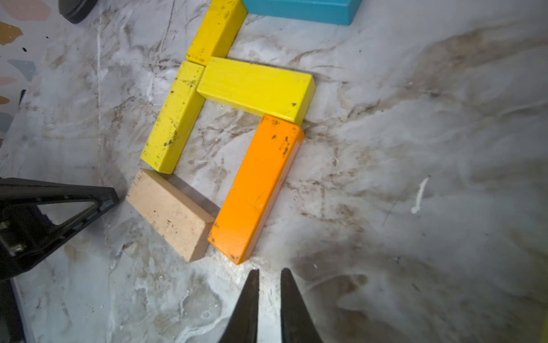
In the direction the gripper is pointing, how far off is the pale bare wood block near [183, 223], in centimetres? 4.3
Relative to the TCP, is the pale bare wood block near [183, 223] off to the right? No
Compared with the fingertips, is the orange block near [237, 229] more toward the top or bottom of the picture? Top
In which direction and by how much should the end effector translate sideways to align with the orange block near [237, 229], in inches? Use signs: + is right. -0.8
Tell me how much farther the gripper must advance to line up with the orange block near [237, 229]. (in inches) 1.1
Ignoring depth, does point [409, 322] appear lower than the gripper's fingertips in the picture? Yes
